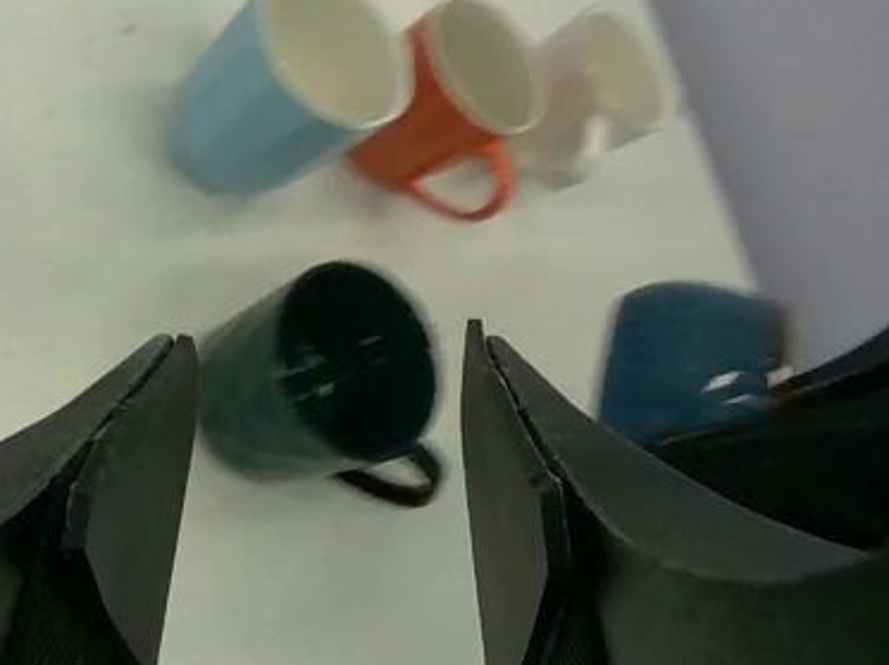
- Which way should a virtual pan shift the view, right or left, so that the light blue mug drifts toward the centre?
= left
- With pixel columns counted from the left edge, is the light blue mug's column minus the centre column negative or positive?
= negative
